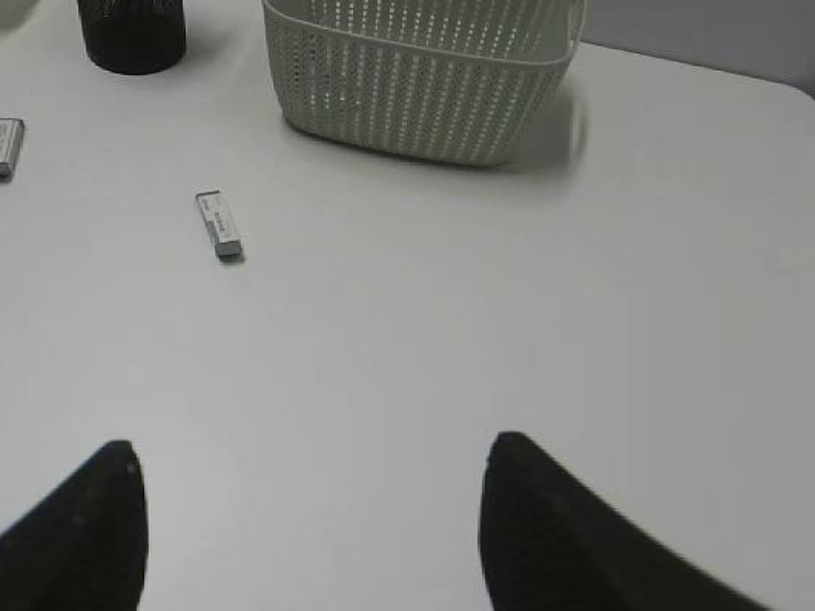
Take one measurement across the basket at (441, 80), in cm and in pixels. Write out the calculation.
Actual size ≈ 18.6 cm
Edges: (273, 82), (557, 82)
Size in pixels = 557 − 273 = 284 px
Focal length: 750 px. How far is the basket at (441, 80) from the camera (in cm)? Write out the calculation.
Depth = focal length × actual size / size in pixels = 750 × 18.6 / 284 = 49.1 cm
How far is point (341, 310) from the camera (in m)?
0.44
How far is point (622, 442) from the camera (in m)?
0.40
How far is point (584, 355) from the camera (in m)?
0.43
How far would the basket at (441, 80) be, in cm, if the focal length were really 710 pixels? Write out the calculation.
Depth = focal length × actual size / size in pixels = 710 × 18.6 / 284 = 46.5 cm
